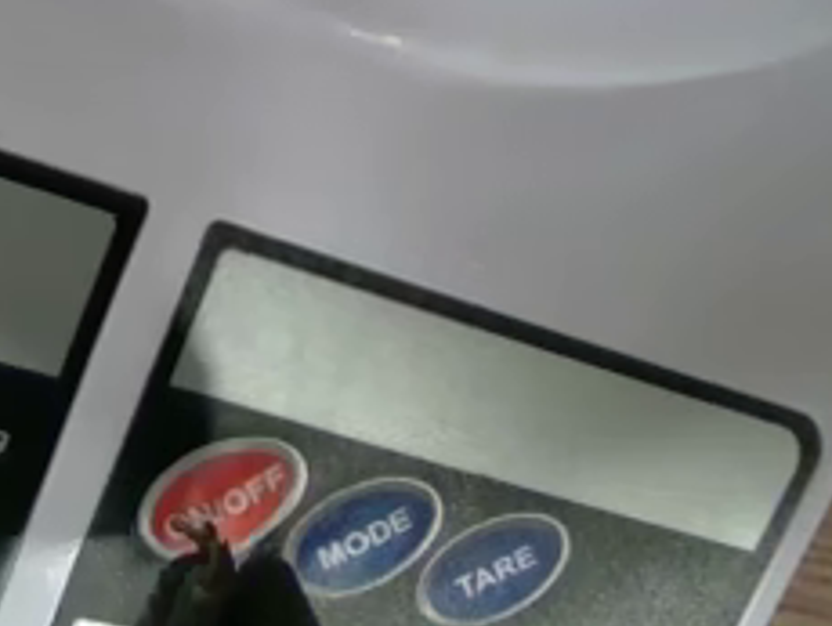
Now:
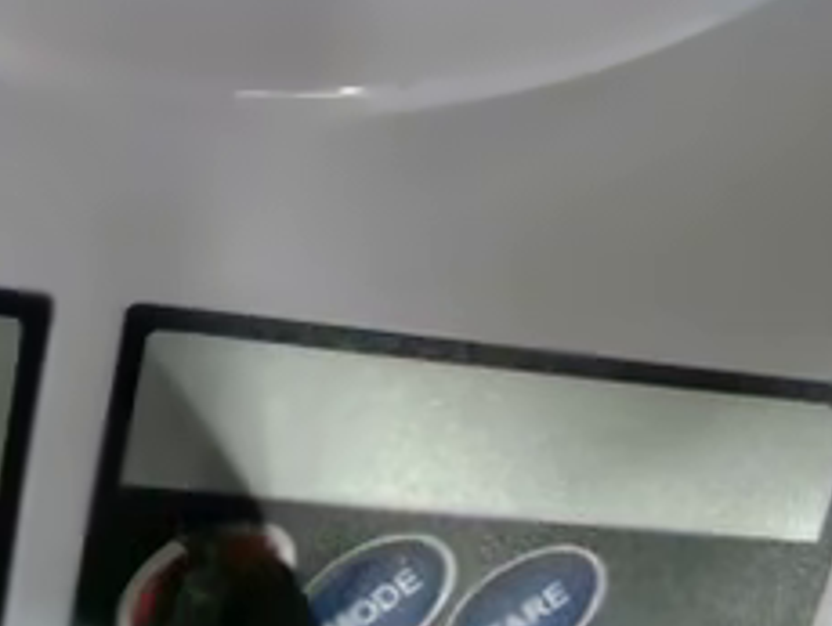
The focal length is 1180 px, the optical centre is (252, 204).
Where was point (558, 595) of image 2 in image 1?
[527, 558]
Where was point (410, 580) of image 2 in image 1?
[402, 520]
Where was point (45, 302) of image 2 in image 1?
[141, 204]
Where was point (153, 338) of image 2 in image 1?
[225, 255]
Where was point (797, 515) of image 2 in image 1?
[741, 524]
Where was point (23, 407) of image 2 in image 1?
[101, 296]
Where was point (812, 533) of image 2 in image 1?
[750, 543]
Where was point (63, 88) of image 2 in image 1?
[198, 17]
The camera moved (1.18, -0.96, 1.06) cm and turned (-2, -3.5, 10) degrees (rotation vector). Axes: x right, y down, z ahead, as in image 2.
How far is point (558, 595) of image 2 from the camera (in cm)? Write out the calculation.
In image 1: (527, 558)
Lens distortion: small
Without the rotation = (527, 558) rotated by (2, 3.5, -10) degrees = (656, 460)
Shift in y = 460 - 595 = -135 px
Pixels from centre = 460 - 204 = 256 px
Depth = (focal length * move down - pixels from centre * move ahead) / shift = (1180 * (-0.96) - 256 * 1.06) / (-135) = (-1132.8 - 271.36) / (-135) = -1404.16 / (-135) = 10.4 cm
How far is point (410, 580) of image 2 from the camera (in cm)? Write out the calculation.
In image 1: (402, 520)
Lens distortion: small
Without the rotation = (402, 520) rotated by (2, 3.5, -10) degrees = (523, 443)
Shift in y = 443 - 580 = -137 px
Pixels from centre = 443 - 204 = 239 px
Depth = (focal length * move down - pixels from centre * move ahead) / shift = (1180 * (-0.96) - 239 * 1.06) / (-137) = (-1132.8 - 253.34) / (-137) = -1386.14 / (-137) = 10.1 cm
